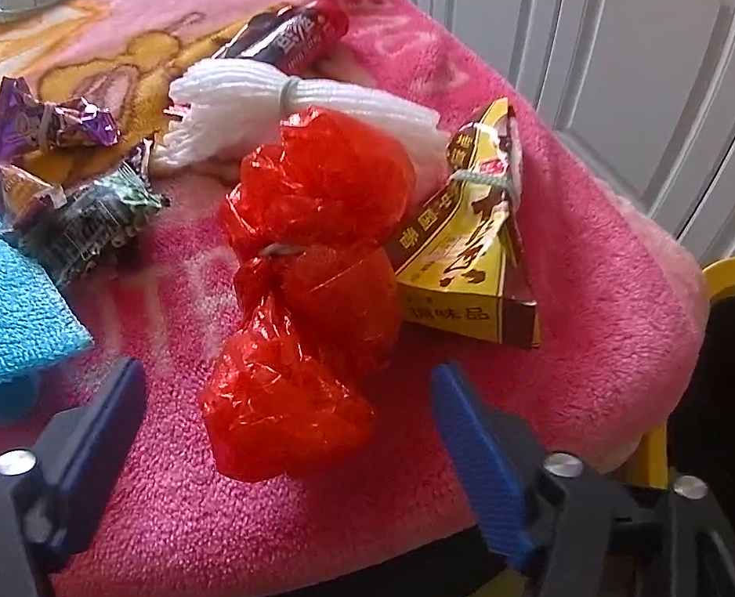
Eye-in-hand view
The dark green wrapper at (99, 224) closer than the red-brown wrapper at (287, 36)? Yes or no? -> yes
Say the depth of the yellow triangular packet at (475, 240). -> 155 mm
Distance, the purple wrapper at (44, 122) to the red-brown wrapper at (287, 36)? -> 150 mm
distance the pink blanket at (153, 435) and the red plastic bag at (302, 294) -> 74 mm
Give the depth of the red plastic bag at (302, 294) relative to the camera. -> 129 mm
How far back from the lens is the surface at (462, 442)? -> 101 mm
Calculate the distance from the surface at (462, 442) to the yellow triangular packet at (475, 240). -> 75 mm
